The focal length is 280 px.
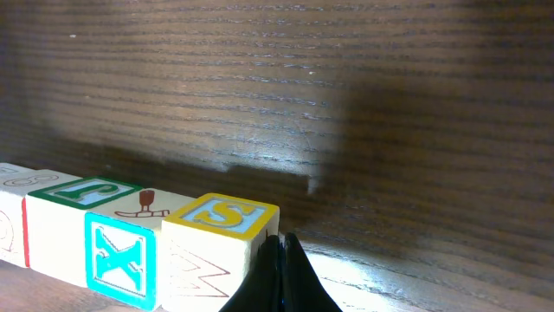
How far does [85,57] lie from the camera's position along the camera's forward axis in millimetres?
120

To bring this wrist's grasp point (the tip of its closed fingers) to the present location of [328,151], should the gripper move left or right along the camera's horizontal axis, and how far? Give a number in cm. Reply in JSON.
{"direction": "right", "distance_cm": 1.8}

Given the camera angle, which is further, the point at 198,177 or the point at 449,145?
the point at 198,177

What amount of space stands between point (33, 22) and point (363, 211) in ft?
0.533

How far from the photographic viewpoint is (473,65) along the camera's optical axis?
79 mm

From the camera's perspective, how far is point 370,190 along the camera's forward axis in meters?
0.093

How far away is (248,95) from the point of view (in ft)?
0.332

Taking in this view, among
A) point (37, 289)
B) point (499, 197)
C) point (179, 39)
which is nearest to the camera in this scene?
point (499, 197)

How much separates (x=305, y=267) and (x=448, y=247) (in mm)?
51

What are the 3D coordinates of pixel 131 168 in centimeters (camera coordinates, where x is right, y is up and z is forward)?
(-6.2, -0.6, 12.2)

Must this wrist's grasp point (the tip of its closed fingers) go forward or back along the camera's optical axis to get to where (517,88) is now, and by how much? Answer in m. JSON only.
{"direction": "back", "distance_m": 0.018}

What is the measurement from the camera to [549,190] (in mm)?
79

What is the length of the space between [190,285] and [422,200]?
0.076 m

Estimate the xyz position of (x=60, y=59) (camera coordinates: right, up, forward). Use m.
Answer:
(-0.096, 0.043, 0.124)

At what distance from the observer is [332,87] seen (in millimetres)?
92

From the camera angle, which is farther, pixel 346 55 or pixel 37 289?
pixel 37 289

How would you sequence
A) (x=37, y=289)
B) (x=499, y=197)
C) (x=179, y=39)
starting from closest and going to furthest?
(x=499, y=197), (x=179, y=39), (x=37, y=289)

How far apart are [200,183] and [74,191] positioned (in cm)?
4.9

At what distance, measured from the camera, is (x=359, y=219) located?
0.314 feet

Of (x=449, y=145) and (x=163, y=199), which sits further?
(x=163, y=199)

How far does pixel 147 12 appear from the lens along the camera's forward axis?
0.353ft

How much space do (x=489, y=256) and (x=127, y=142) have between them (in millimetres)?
139

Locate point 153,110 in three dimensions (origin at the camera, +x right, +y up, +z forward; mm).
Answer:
(-49, 18, 114)

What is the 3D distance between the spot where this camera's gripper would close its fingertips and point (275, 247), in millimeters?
13

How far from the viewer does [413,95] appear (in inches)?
3.35

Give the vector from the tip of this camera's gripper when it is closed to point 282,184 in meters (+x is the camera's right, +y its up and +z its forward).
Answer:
(0.003, 0.024, 0.007)
